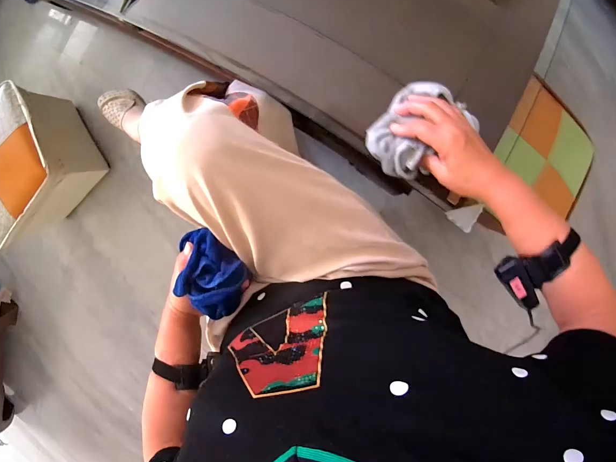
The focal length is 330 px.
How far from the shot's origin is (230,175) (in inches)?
12.25

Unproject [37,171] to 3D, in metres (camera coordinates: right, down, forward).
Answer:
(-0.610, -0.130, 0.551)

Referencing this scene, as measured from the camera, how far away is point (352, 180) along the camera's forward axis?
885 mm

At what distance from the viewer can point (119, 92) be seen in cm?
62.4

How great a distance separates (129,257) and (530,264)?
3.352 feet

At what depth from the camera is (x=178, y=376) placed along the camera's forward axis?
1.262 ft

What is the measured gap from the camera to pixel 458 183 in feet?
1.12

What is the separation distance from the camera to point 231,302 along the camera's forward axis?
1.324 ft

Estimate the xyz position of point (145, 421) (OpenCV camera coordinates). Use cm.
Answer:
(-21.0, 25.2, 34.1)

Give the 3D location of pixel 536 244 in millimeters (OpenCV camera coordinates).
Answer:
(256, 16, 305)

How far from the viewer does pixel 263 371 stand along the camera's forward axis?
0.25m

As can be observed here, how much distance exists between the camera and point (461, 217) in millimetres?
433

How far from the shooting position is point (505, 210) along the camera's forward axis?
0.32 m

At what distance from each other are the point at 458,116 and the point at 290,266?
27.0 cm
